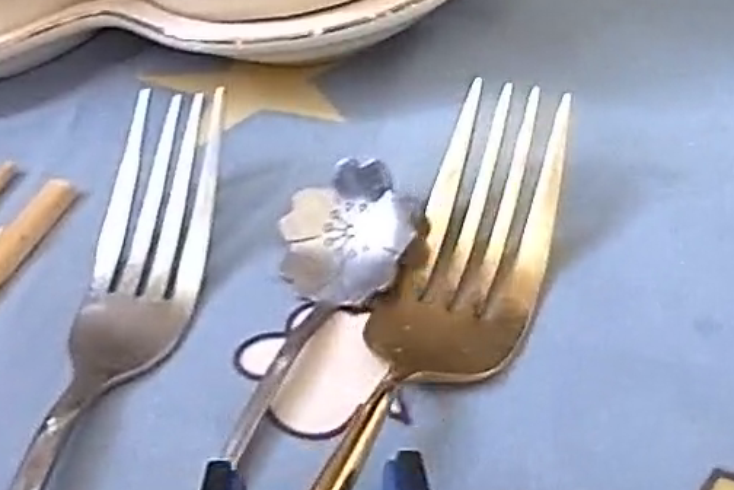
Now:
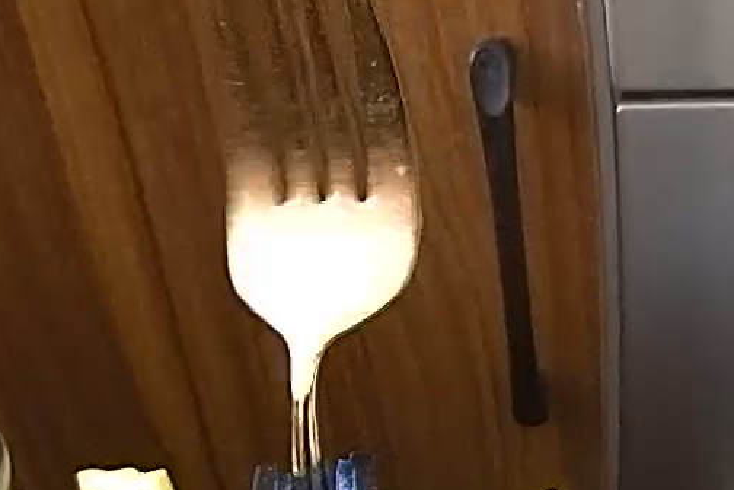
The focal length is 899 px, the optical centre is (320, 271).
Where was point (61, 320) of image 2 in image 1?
out of view
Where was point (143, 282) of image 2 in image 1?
out of view
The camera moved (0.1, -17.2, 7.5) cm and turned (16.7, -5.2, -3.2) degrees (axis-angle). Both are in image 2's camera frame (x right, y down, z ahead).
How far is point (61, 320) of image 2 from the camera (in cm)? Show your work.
In image 1: out of view, so can't triangulate
Depth ≈ 41.5 cm
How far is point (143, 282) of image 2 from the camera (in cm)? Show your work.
In image 1: out of view, so can't triangulate
Depth ≈ 38.5 cm
